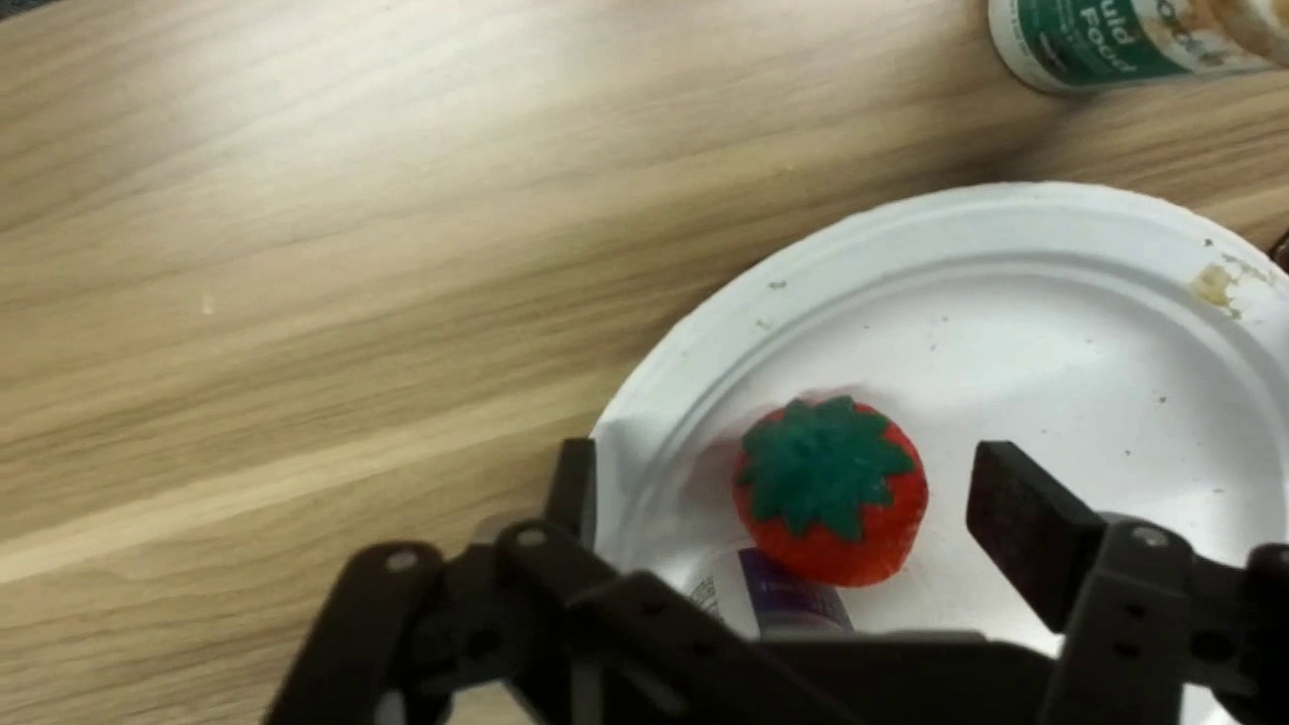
Can you estimate how wide the green-capped red fruit actually is? My estimate is 4.4 centimetres.
Which is nearest the camera out of the white plate and the green-labelled bottle? Going with the green-labelled bottle.
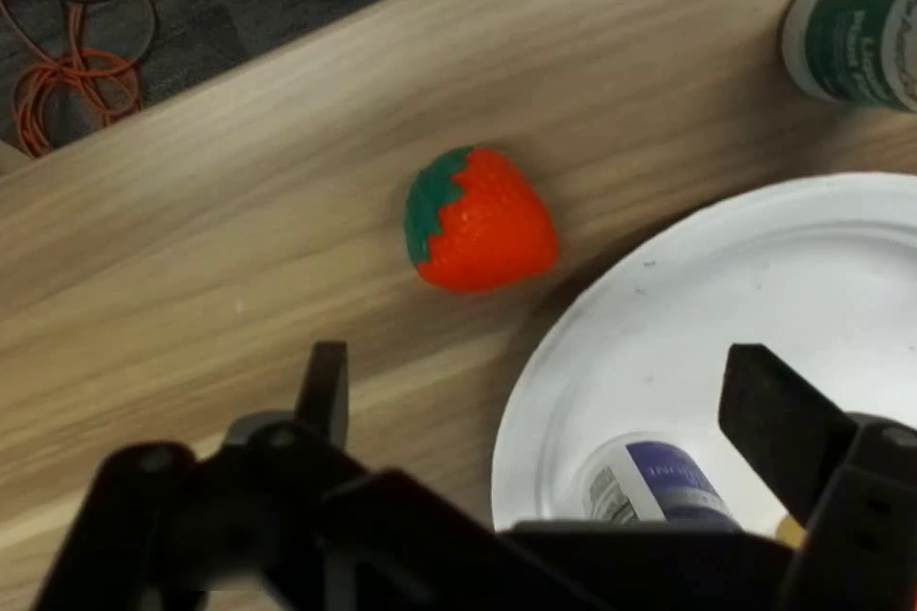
Which is nearest the camera out of the toy strawberry and the purple label at (x=655, y=481)? Going with the toy strawberry.
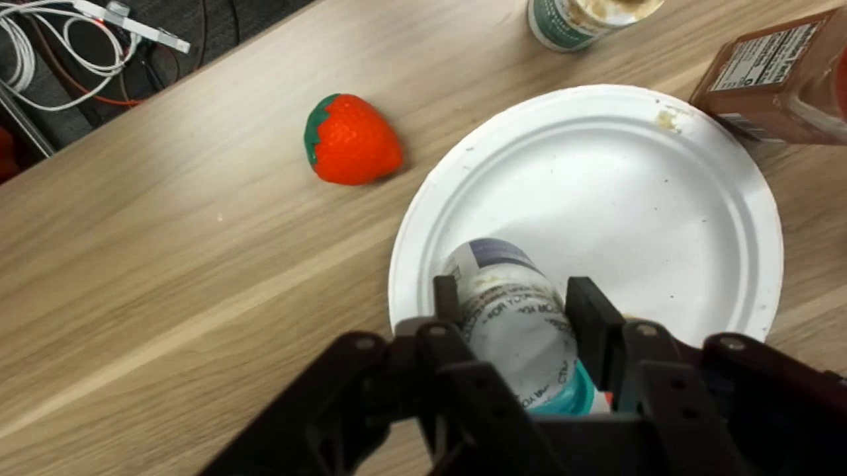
Which is nearest the camera out of the white plate and the red strawberry? Going with the red strawberry.
